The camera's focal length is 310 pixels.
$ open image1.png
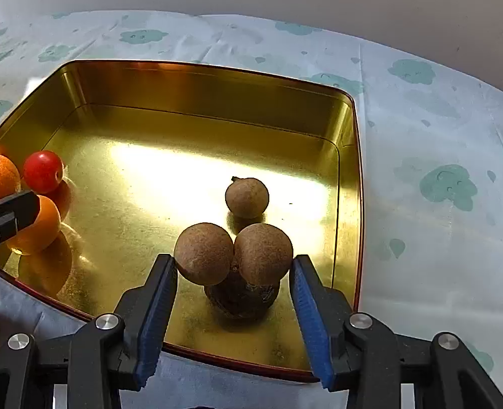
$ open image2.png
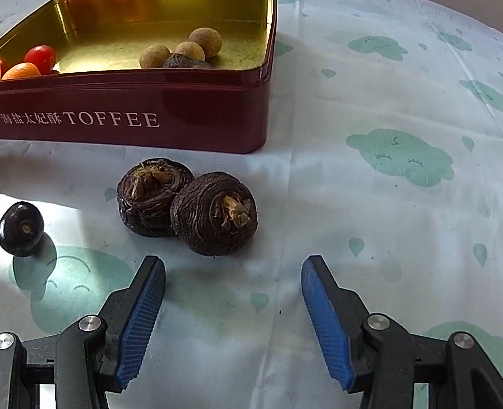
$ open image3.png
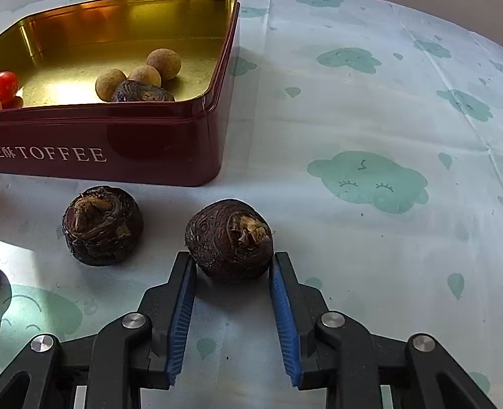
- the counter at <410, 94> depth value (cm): 22.1
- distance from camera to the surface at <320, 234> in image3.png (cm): 14.2
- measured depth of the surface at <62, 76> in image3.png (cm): 22.2
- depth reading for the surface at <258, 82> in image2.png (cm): 13.3
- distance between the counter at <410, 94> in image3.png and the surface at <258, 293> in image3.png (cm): 20.5
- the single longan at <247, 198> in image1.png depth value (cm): 17.6
